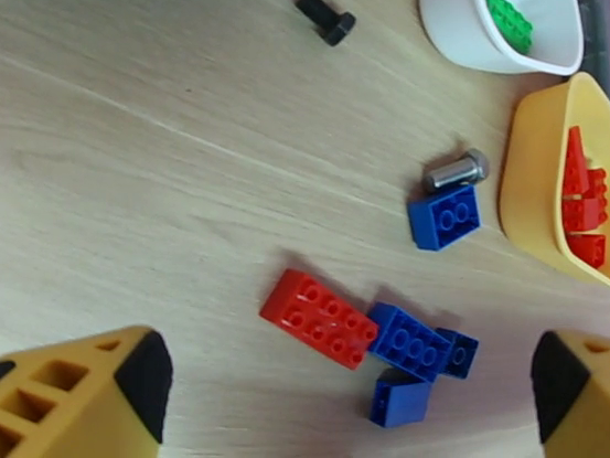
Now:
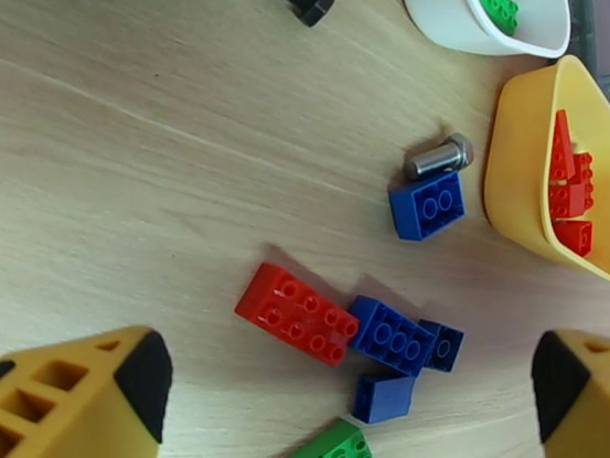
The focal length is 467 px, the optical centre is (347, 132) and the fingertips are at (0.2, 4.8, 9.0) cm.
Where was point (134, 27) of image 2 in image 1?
[166, 44]
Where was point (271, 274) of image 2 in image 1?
[295, 279]
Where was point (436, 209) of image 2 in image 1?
[453, 221]
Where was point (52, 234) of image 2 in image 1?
[86, 237]
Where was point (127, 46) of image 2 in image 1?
[160, 63]
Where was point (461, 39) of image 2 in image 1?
[477, 58]
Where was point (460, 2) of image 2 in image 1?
[475, 23]
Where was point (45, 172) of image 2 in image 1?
[81, 178]
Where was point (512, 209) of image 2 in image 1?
[526, 222]
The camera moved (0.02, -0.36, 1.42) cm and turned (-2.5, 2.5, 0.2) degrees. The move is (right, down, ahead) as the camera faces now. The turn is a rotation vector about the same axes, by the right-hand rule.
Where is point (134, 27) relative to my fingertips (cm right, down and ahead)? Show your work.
Match in image 1: (166, 44)
Lens distortion: small
Corrected for the turn = (166, 44) rotated by (2.5, -2.5, -0.2) degrees = (140, 22)
Parallax in x = 140 - 134 = 6 px, too small to triangulate
Depth by eye: about 19.7 cm
Right of the camera: about -10.0 cm
Down from the camera: about -4.9 cm
From the fingertips = (right, down, depth) - fingertips = (-10.0, -4.9, 19.7) - (0.2, 4.8, 9.0) = (-10.2, -9.7, 10.7) cm
Is that point where the fingertips would close? no
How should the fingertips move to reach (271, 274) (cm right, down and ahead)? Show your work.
Match in image 1: (295, 279)
Lens distortion: small
Corrected for the turn = (295, 279) rotated by (2.5, -2.5, -0.2) degrees = (276, 258)
Parallax in y = 258 - 274 = -16 px
Pixels from centre = 258 - 132 = 126 px
Depth = (focal length * move down - pixels from centre * move ahead) / parallax = (467 * (-0.36) - 126 * 1.42) / (-16) = (-168.12 - 178.92) / (-16) = -347.04 / (-16) = 21.7 cm
Right of the camera: about -3.7 cm
Down from the camera: about 6.9 cm
From the fingertips = (right, down, depth) - fingertips = (-3.7, 6.9, 21.7) - (0.2, 4.8, 9.0) = (-3.9, 2.1, 12.7) cm
Is that point where the fingertips would close? no
